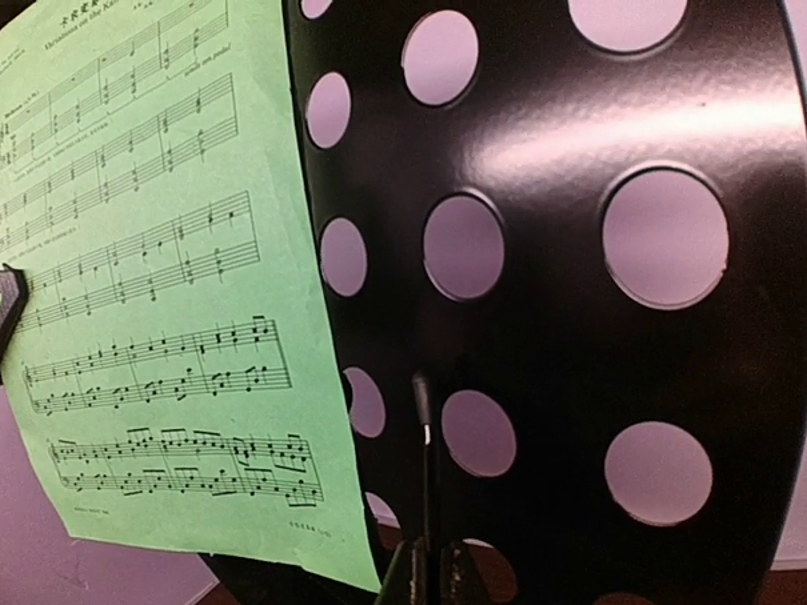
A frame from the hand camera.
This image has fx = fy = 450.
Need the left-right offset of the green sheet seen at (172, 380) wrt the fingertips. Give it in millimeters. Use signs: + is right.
-99

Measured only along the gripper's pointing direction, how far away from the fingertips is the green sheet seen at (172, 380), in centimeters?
6.8

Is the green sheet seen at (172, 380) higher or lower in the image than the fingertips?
higher

